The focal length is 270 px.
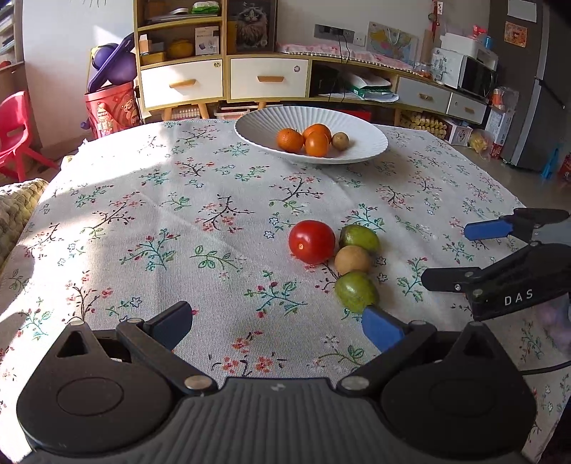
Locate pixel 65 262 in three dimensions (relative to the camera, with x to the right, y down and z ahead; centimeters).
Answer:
(-19.4, 1.6, 18.6)

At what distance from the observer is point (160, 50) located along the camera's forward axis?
0.866 metres

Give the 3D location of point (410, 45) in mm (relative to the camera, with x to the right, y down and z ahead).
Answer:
(881, -1324, 1223)

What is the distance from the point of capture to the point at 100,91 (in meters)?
0.817

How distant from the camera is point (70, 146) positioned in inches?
44.10

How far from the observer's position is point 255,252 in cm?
21.7

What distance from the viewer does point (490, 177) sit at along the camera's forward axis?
401mm

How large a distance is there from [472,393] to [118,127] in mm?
1332

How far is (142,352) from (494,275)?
189 mm

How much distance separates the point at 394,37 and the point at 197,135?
5.366 ft

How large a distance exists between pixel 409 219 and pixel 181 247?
0.233 metres

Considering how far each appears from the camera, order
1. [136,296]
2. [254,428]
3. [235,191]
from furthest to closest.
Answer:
[235,191] → [136,296] → [254,428]

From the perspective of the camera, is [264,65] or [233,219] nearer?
[233,219]

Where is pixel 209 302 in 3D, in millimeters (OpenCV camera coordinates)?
(-48, 40, 178)

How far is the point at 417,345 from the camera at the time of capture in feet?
0.238

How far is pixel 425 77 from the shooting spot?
1205 millimetres

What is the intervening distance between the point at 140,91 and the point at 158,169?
929mm

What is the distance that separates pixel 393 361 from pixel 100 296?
0.648ft

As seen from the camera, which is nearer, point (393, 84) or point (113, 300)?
point (113, 300)

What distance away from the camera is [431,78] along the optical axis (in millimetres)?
1241

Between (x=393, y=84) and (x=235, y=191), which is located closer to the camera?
(x=235, y=191)

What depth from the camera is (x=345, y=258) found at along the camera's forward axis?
0.633 ft

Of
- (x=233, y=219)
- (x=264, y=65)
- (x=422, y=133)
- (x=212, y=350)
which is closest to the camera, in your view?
(x=212, y=350)
